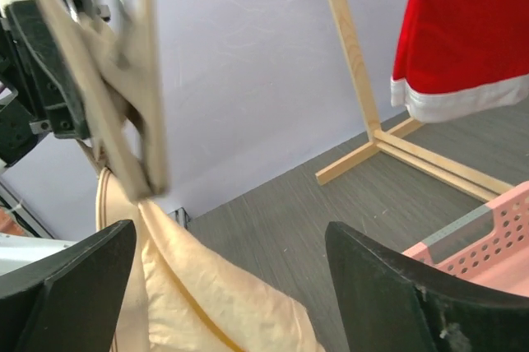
> Do I correct left or right to get aligned with the empty pink basket at x=516, y=247?
right
> How far must the end effector move forward until its tips are level with the empty pink basket at x=516, y=247 in cm? Digits only.
11.9
